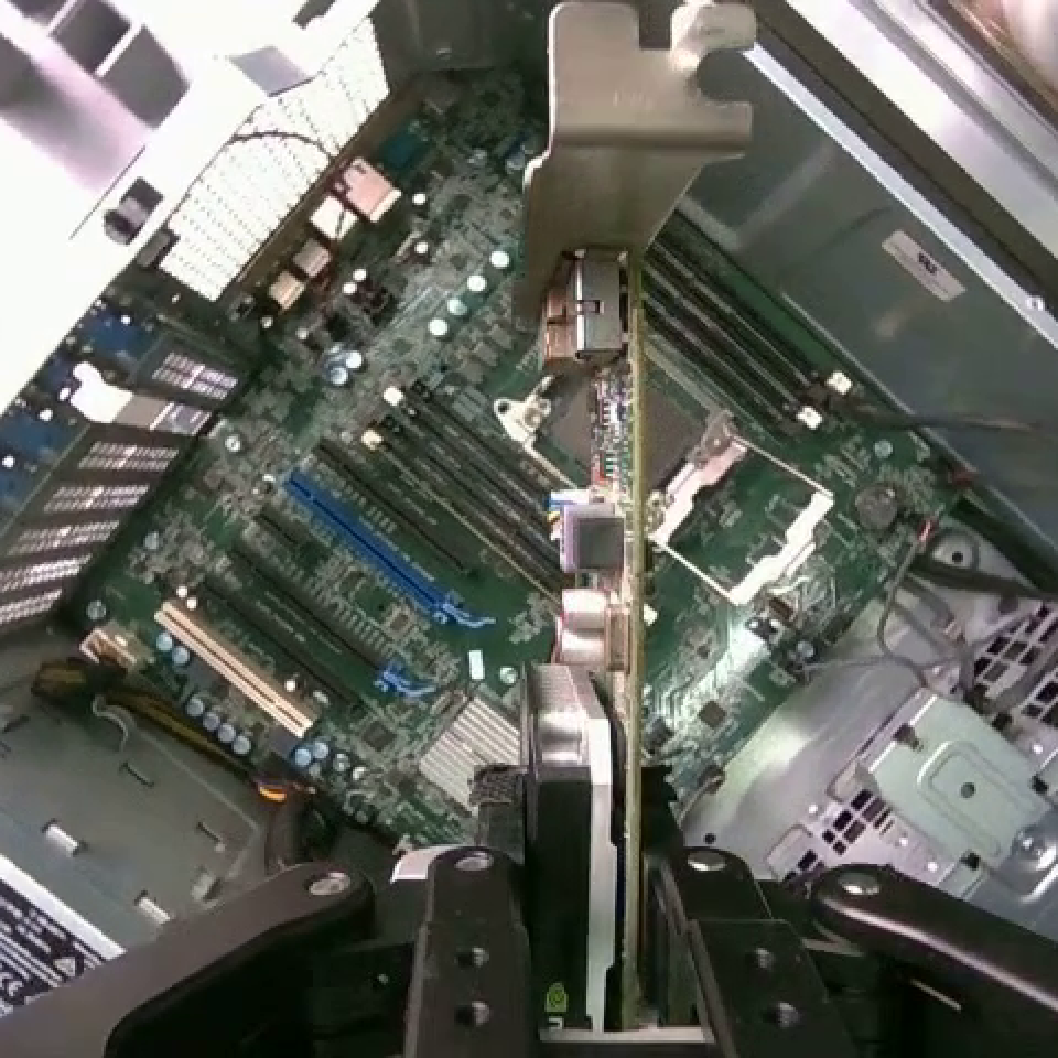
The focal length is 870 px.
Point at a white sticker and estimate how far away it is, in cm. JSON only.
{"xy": [922, 261], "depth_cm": 28.6}
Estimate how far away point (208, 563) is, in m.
0.397
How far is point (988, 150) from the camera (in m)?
0.420
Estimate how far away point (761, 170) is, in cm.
31.7
